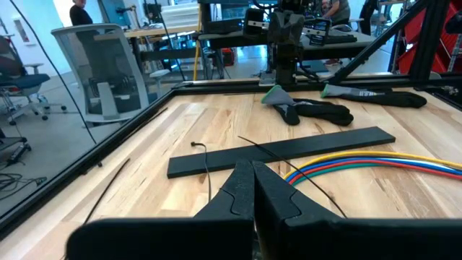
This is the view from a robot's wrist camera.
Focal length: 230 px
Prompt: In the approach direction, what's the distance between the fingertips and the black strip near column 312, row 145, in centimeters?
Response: Roughly 29.0 centimeters

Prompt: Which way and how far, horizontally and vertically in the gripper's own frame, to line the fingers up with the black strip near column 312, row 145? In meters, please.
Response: Right 0.131 meters, then down 0.110 meters

